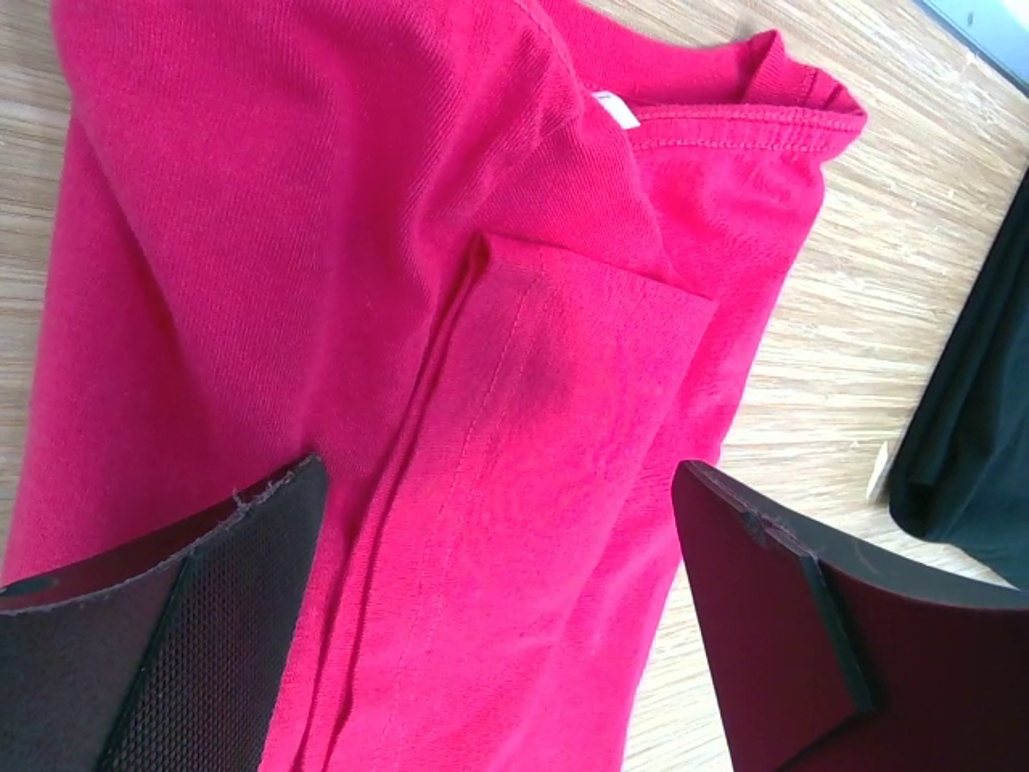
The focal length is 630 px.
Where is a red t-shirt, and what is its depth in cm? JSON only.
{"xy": [362, 234], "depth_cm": 12.9}
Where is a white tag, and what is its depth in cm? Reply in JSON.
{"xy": [608, 100], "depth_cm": 15.1}
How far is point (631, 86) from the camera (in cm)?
16.5
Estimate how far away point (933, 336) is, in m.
0.31
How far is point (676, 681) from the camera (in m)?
0.27
